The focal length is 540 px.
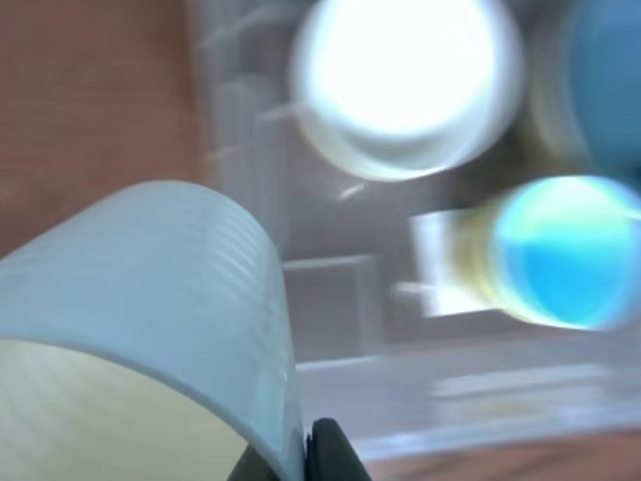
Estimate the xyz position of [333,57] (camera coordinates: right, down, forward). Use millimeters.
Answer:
(7, -113, 339)

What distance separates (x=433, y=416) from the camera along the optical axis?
0.38 metres

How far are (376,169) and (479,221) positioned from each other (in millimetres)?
72

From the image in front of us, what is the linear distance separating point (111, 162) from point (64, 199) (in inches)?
1.54

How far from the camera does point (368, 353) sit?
37.2 centimetres

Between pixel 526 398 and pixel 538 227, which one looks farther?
pixel 526 398

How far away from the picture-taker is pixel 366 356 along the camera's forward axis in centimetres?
37.2

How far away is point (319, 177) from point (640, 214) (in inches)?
7.62

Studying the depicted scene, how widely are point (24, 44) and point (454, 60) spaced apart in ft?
0.92

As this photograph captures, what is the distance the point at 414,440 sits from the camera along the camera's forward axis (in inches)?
14.75

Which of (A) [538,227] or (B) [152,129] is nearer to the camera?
(A) [538,227]

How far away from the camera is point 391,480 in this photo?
0.37 metres

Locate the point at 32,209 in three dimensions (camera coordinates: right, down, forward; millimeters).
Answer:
(-190, -20, 345)

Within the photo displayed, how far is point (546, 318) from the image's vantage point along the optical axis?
10.74 inches

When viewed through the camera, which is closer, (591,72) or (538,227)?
(538,227)

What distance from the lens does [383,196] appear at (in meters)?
0.38

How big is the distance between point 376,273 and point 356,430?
10.8 centimetres

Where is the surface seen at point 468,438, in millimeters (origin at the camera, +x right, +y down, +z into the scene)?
(102, 138, 380)

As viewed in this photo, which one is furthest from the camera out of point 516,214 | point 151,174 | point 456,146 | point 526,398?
point 526,398

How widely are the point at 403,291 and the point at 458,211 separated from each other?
0.07 m

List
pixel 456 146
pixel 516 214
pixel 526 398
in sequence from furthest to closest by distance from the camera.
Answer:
pixel 526 398 → pixel 456 146 → pixel 516 214

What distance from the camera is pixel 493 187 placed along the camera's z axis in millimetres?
389

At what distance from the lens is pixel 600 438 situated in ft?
1.29
